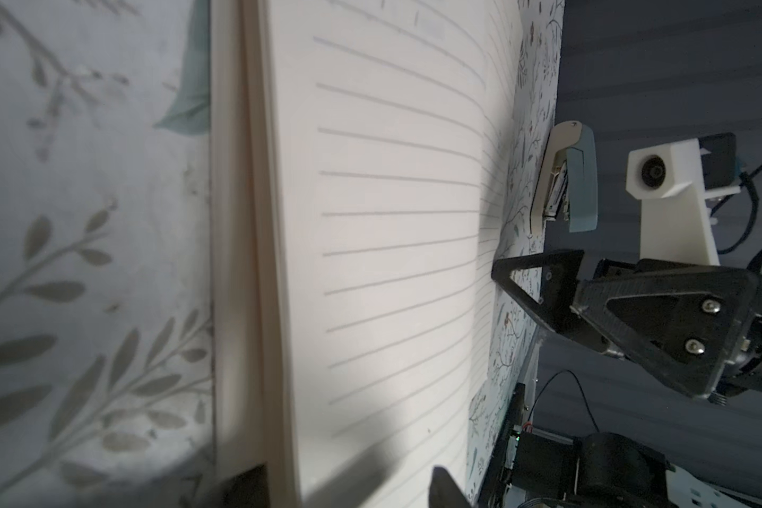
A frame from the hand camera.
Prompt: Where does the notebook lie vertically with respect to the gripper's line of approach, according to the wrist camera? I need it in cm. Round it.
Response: 9cm up

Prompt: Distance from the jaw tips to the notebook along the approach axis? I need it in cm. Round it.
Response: Roughly 3cm

